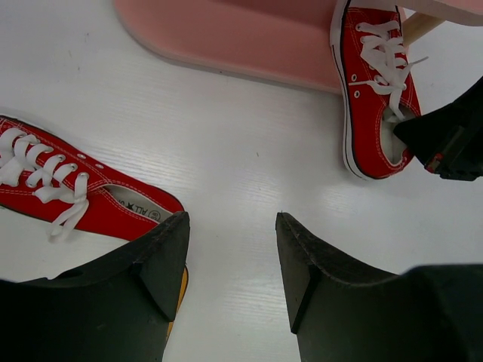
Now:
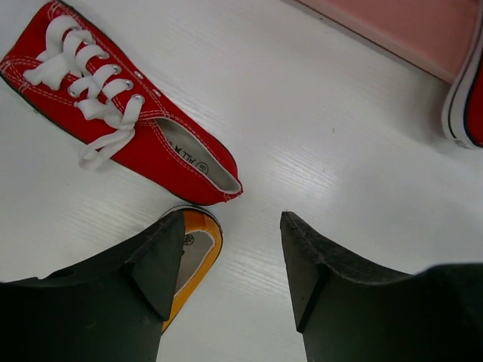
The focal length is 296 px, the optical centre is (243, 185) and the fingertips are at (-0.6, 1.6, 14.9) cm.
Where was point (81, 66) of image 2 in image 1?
[32, 163]
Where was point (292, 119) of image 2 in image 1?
[220, 154]
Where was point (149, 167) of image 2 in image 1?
[109, 226]
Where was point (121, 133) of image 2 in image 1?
[78, 205]
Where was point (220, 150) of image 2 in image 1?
[164, 196]
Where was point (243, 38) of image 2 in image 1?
[162, 103]
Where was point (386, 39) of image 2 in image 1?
[279, 77]
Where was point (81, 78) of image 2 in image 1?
[35, 172]
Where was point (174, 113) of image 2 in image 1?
[116, 178]
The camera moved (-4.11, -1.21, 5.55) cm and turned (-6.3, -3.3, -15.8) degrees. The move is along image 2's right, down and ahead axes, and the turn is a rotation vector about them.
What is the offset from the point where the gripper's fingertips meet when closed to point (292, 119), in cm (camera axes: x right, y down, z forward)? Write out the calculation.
Same point in image 1: (220, 154)
Lens distortion: small
Without the rotation = (220, 154) rotated by (6.3, 3.3, 15.8) degrees = (251, 118)
Disparity in x = 251 − 292 = -41 px
Pixels from centre = 251 − 243 = 8 px
Depth = (focal length × move right − pixels from centre × move ahead) ÷ disparity = (296 × (-4.11) − 8 × 5.55) ÷ (-41) = (-1216.56 − 44.4) ÷ (-41) = -1260.96 ÷ (-41) = 30.8 cm
Right of the camera = (x − centre x) × depth ÷ focal length = (292 − 243) × 30.8 ÷ 296 = 5.1 cm
Down from the camera = (y − centre y) × depth ÷ focal length = (119 − 185) × 30.8 ÷ 296 = -6.9 cm
From the fingertips = (right, down, depth) − fingertips = (5.1, -6.9, 30.8) − (-0.6, 1.6, 14.9) = (5.7, -8.5, 15.9) cm
Between the fingers? no
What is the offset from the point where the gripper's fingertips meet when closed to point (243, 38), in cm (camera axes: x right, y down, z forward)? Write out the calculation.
Same point in image 1: (162, 103)
Lens distortion: small
Without the rotation = (162, 103) rotated by (6.3, 3.3, 15.8) degrees = (207, 51)
Disparity in x = 207 − 243 = -36 px
Pixels from centre = 207 − 243 = -36 px
Depth = (focal length × move right − pixels from centre × move ahead) ÷ disparity = (296 × (-4.11) − (-36) × 5.55) ÷ (-36) = (-1216.56 − (-199.8)) ÷ (-36) = -1016.76 ÷ (-36) = 28.2 cm
Right of the camera = (x − centre x) × depth ÷ focal length = (243 − 243) × 28.2 ÷ 296 = 0.0 cm
Down from the camera = (y − centre y) × depth ÷ focal length = (38 − 185) × 28.2 ÷ 296 = -14.0 cm
From the fingertips = (right, down, depth) − fingertips = (0.0, -14.0, 28.2) − (-0.6, 1.6, 14.9) = (0.6, -15.6, 13.3) cm
Between the fingers? no
